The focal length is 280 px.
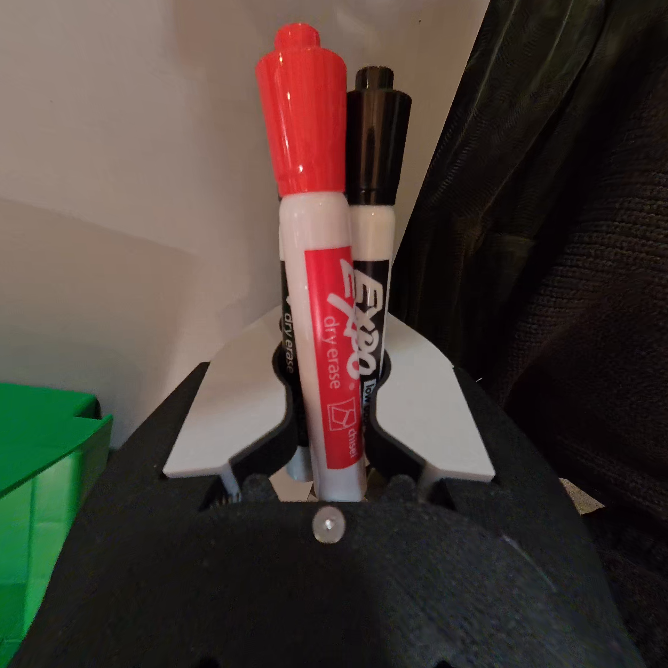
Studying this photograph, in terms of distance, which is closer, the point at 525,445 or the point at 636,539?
the point at 525,445

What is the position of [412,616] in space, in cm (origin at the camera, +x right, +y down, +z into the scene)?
(1.1, 4.1, 4.0)

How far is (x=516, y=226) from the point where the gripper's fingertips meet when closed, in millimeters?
163

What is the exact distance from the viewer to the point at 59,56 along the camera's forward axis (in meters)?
0.115

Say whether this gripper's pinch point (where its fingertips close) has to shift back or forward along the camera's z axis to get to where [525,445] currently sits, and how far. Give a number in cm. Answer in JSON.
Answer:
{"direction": "back", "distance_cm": 7.6}

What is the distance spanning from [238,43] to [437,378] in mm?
167

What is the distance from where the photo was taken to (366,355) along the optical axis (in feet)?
0.293

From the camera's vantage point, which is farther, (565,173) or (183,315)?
(565,173)

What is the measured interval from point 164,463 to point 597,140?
0.902 feet

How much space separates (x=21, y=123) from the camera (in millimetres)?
118

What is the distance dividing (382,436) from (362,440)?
0.95 inches

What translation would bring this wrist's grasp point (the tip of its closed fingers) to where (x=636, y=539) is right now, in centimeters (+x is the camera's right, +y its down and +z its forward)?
(18.6, 13.5, 2.7)

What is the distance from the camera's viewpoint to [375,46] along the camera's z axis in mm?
137

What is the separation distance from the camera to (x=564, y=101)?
0.204 meters

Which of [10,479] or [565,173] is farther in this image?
[565,173]

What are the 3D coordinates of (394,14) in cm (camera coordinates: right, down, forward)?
(2.9, -15.4, 13.5)

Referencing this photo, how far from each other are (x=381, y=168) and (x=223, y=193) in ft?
0.339

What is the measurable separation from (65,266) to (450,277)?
240 mm

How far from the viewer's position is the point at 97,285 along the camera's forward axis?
141 millimetres

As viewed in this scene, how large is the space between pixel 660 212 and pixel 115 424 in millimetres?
313

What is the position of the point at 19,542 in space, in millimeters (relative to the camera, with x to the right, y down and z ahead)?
(-187, 124, 167)

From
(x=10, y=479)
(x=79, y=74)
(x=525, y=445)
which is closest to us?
(x=525, y=445)

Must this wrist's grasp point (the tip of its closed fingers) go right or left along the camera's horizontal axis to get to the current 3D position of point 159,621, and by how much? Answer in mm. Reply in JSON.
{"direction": "left", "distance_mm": 23}

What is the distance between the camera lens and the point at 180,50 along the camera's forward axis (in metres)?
0.122

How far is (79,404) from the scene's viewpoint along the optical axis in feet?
0.459

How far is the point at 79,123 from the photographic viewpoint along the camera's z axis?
122mm

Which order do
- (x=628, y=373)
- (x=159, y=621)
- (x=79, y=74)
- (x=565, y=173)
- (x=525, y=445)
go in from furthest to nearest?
1. (x=565, y=173)
2. (x=628, y=373)
3. (x=79, y=74)
4. (x=525, y=445)
5. (x=159, y=621)
